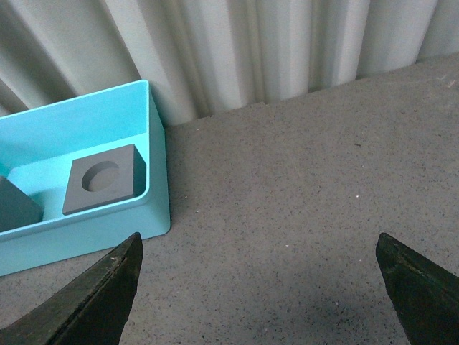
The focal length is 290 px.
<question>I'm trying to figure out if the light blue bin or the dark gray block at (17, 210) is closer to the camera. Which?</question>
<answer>The dark gray block is closest.</answer>
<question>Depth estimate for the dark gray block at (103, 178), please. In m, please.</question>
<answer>Looks like 0.376 metres.</answer>
